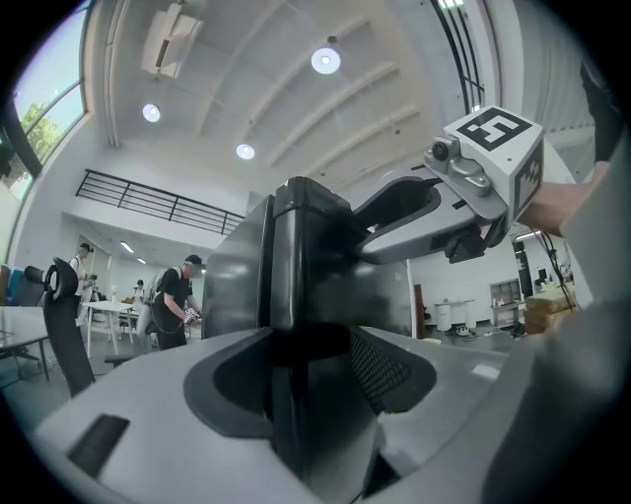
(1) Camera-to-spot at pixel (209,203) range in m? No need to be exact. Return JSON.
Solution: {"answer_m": 3.9}
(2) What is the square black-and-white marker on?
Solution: The marker is on a white cube at the upper right.
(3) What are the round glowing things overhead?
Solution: ceiling lights
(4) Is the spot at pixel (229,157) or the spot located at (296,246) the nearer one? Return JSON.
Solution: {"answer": "spot located at (296,246)"}
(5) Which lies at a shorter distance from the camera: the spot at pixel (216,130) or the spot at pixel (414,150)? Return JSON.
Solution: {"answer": "spot at pixel (216,130)"}
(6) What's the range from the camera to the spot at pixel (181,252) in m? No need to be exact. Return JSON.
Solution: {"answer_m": 3.5}
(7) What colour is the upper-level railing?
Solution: black
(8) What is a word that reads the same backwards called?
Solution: A word that reads the same backwards is called a palindrome.
